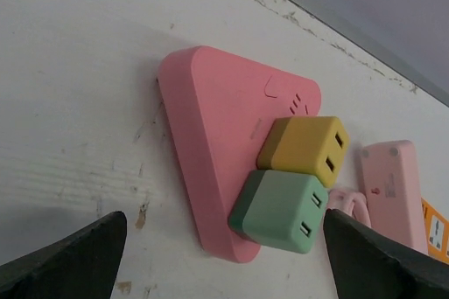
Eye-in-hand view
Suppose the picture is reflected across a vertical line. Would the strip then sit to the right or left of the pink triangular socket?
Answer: left
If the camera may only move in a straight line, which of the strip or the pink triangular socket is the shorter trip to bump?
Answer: the pink triangular socket
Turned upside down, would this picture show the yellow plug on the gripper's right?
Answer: no
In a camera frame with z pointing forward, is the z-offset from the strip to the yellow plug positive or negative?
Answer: negative
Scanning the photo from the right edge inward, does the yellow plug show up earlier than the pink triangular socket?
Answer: yes
